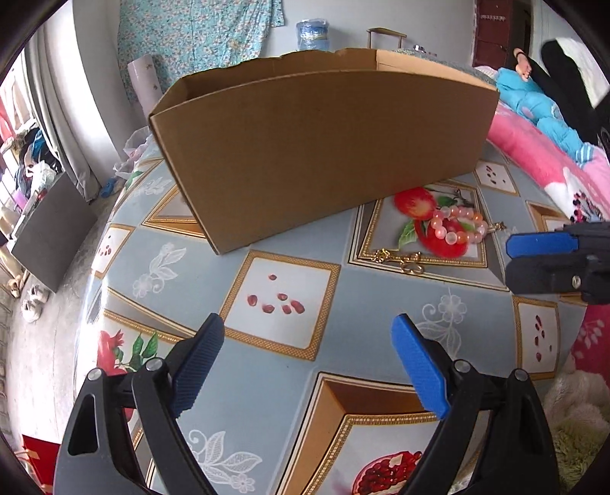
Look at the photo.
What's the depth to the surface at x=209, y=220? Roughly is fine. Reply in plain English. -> Close to 14 cm.
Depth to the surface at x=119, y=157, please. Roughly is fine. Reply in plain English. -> The depth is 111 cm.
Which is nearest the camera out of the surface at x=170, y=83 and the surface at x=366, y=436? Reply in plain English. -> Should be the surface at x=366, y=436.
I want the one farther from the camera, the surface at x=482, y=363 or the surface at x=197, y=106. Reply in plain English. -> The surface at x=482, y=363, it's more distant.
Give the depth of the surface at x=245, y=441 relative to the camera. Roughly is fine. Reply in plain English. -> I'd say 10 cm.
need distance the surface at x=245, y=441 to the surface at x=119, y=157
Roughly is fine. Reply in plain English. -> About 178 cm apart.
